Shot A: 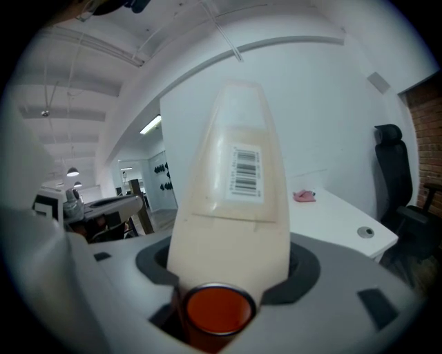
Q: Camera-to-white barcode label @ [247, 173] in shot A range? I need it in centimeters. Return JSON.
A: {"estimate_cm": 7.9}
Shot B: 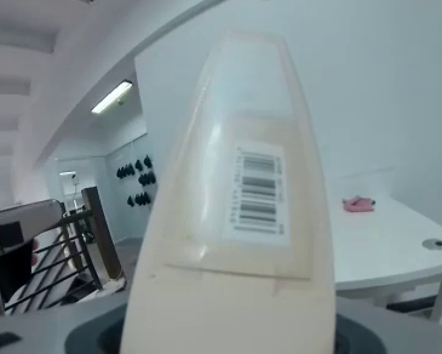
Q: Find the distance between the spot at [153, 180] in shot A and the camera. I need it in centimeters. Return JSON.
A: {"estimate_cm": 424.1}
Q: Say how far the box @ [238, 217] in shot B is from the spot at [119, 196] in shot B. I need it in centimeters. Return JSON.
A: {"estimate_cm": 522.7}
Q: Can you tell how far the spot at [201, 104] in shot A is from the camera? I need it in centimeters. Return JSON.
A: {"estimate_cm": 85.1}
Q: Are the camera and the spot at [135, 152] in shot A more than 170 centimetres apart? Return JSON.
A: {"estimate": true}
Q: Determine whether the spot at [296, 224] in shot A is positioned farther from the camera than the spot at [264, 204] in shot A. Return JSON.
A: {"estimate": true}
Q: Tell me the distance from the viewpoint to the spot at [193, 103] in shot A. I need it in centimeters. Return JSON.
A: {"estimate_cm": 87.9}
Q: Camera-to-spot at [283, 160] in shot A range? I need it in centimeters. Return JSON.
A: {"estimate_cm": 67.3}
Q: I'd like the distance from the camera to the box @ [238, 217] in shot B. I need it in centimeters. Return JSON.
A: {"estimate_cm": 7.4}
